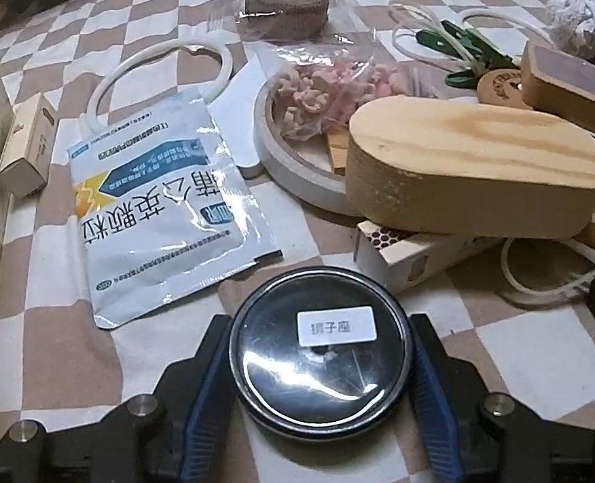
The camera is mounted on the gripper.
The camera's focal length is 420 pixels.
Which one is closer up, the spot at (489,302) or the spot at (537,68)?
The spot at (489,302)
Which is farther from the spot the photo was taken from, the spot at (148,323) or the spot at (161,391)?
The spot at (148,323)
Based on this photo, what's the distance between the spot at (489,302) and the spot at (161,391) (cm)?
10.4 centimetres
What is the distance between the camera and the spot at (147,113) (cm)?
16.8 centimetres
